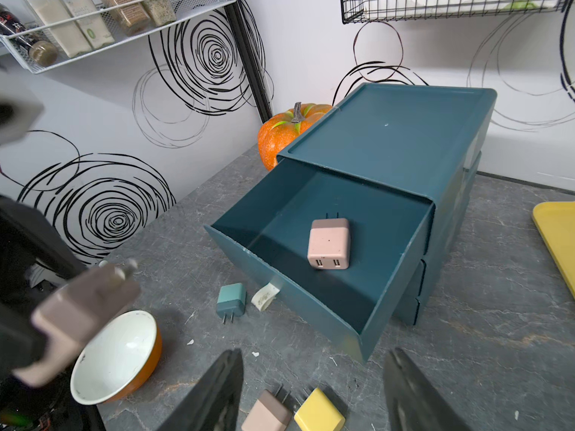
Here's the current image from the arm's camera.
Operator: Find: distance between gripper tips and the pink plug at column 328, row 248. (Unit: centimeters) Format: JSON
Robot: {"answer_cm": 15.7}
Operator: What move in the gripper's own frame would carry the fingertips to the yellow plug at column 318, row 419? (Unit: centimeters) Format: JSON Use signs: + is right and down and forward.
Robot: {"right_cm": 0.6, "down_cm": 22.9, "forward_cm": 9.7}
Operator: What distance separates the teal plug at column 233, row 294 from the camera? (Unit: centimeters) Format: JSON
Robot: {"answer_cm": 42.4}
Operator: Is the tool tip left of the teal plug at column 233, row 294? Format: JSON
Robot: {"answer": false}
